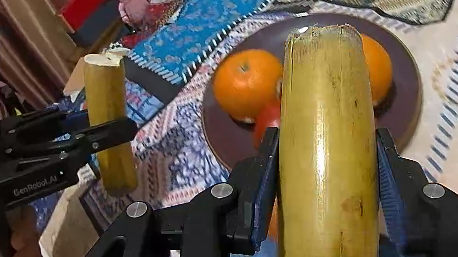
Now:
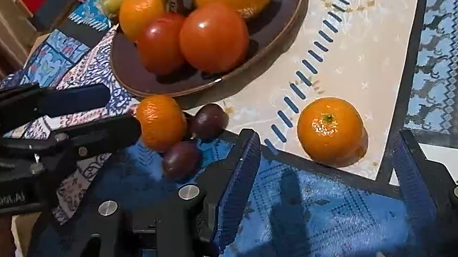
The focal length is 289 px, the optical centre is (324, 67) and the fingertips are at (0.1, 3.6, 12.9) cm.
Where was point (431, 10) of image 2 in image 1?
out of view
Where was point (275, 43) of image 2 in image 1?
[406, 139]
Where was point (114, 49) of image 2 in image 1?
[207, 121]
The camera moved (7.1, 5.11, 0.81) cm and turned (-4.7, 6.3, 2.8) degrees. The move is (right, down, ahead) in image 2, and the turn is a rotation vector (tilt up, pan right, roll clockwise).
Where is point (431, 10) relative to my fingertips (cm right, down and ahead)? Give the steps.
In image 1: out of view, so can't triangulate
Estimated depth ≈ 18.6 cm
Right of the camera ≈ 7.3 cm
Down from the camera ≈ -3.9 cm
Offset = (right, down, depth) − fingertips = (7.3, -3.9, 18.6) − (0.1, 3.6, 12.9) = (7.2, -7.5, 5.7) cm
Between the fingers? no
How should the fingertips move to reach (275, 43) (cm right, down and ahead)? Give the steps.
In image 1: (406, 139)
Lens distortion: small
Without the rotation = (406, 139) rotated by (4.7, -6.3, -2.8) degrees = (374, 110)
Shift in x = 374 − 275 = 99 px
Pixels from centre = 374 − 324 = 50 px
Depth = (focal length × move right − pixels from centre × move ahead) ÷ shift = (289 × 7.1 − 50 × 0.81) ÷ 99 = (2051.9 − 40.5) ÷ 99 = 2011.4 ÷ 99 = 20.3 cm
Right of the camera = (x − centre x) × depth ÷ focal length = (275 − 324) × 20.3 ÷ 289 = -3.4 cm
Down from the camera = (y − centre y) × depth ÷ focal length = (43 − 67) × 20.3 ÷ 289 = -1.7 cm
Offset = (right, down, depth) − fingertips = (-3.4, -1.7, 20.3) − (0.1, 3.6, 12.9) = (-3.5, -5.3, 7.4) cm
Between the fingers? no
